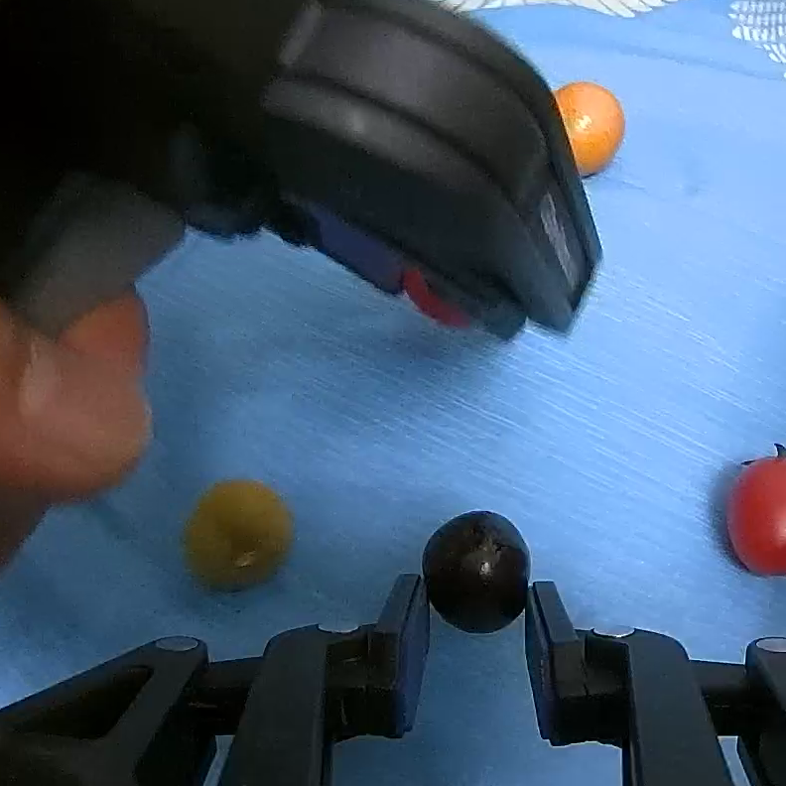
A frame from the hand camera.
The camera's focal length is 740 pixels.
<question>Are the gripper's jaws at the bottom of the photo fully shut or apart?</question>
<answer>They are apart</answer>
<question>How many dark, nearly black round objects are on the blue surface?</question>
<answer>One</answer>
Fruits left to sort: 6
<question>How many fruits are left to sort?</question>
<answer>There are 6 fruits left to sort.</answer>
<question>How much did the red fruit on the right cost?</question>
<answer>Can't tell from the photo</answer>
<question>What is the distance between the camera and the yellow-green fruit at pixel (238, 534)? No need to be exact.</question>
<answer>7 inches</answer>
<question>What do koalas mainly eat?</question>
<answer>Koalas mainly eat eucalyptus leaves.</answer>
